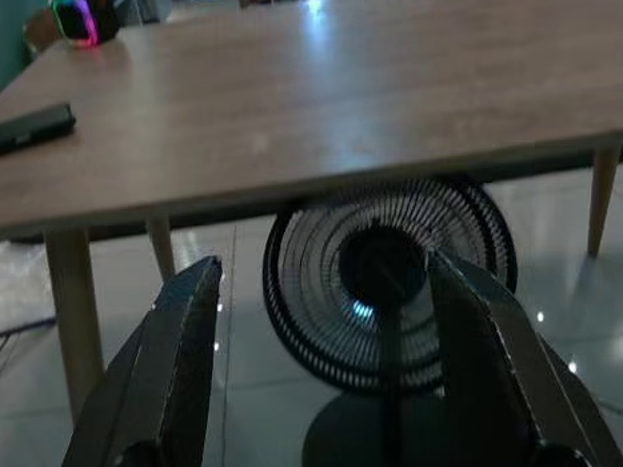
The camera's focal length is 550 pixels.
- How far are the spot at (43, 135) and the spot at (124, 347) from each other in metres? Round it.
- I get 0.57 metres.
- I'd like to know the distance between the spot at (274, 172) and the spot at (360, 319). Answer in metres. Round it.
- The distance is about 0.29 metres.
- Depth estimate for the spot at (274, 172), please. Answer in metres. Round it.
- 0.48 metres, roughly.
